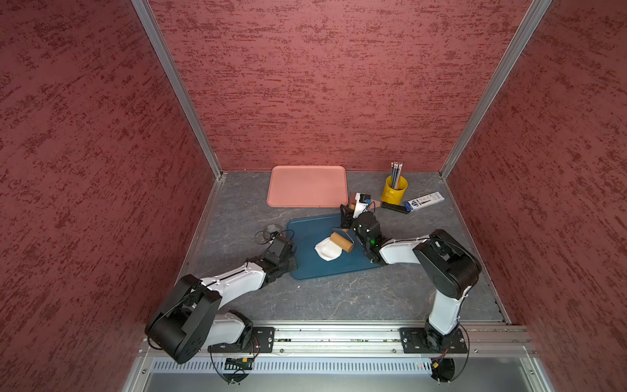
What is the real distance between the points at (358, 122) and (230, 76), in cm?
54.4
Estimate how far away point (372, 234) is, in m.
0.735
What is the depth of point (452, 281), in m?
0.487
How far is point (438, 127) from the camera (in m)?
1.065
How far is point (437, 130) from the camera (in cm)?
107.4
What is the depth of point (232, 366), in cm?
73.8
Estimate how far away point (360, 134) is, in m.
1.090
